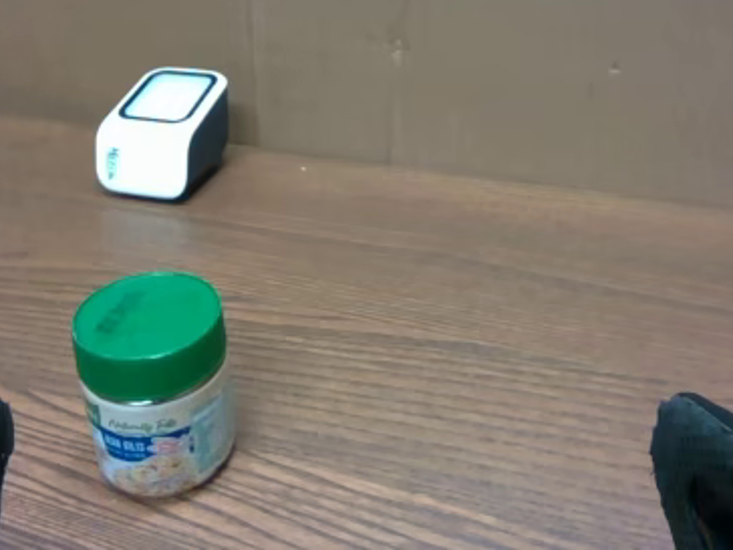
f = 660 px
How wide is the green-lidded jar from the gripper's point of view?
Answer: 6.0 cm
